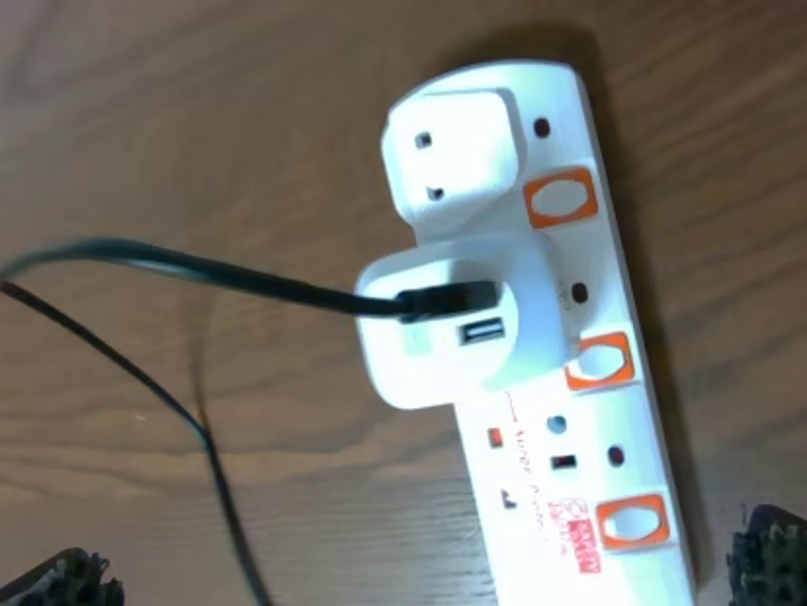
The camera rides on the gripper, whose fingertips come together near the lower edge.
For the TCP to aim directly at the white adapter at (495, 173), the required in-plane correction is 31 millimetres to the right and 38 millimetres up.
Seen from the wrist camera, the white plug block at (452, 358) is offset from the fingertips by 16 millimetres to the right.
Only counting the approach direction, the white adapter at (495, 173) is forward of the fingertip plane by 139 millimetres.
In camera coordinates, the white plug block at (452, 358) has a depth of 193 millimetres.
